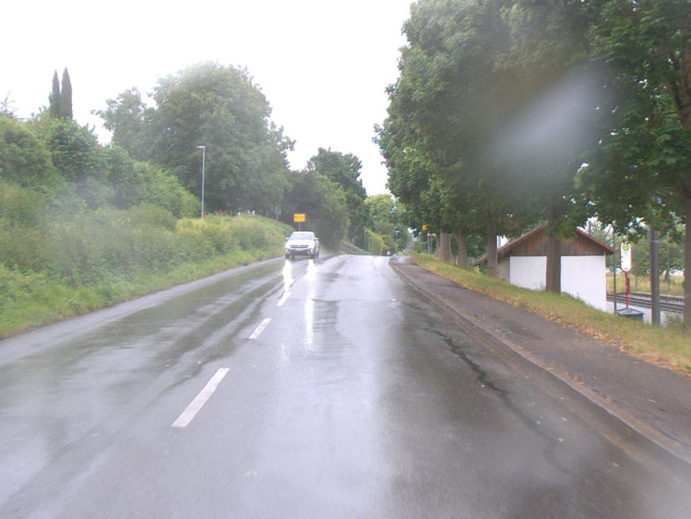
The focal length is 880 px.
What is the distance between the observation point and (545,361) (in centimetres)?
1056

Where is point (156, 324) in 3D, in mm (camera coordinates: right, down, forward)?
(-5776, 1879, 27002)

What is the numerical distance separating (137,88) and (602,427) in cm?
7259

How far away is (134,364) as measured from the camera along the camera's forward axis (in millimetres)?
10412

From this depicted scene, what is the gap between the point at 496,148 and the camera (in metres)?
27.8

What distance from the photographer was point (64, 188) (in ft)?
138

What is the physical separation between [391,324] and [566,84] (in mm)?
4953

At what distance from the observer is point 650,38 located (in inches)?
486

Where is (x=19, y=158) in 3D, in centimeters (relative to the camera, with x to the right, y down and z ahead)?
(-1397, -412, 3779)

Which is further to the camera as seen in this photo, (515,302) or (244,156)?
(244,156)

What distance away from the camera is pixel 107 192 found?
167 feet

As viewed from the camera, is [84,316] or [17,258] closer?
[84,316]

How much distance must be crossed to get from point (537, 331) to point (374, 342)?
2.66m

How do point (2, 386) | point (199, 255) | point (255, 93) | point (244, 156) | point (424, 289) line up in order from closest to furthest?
1. point (2, 386)
2. point (424, 289)
3. point (199, 255)
4. point (244, 156)
5. point (255, 93)

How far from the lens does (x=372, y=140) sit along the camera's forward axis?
53466mm

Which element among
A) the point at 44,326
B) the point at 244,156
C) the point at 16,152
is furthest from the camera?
the point at 244,156

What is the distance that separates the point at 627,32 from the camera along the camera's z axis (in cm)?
1244

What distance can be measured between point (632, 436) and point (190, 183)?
66.6 meters

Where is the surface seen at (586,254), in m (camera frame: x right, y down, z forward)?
(12.58, -0.26, 45.50)

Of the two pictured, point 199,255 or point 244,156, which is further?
point 244,156

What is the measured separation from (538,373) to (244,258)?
32.1m

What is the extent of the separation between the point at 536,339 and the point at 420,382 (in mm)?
3575

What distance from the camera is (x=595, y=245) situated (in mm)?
45399
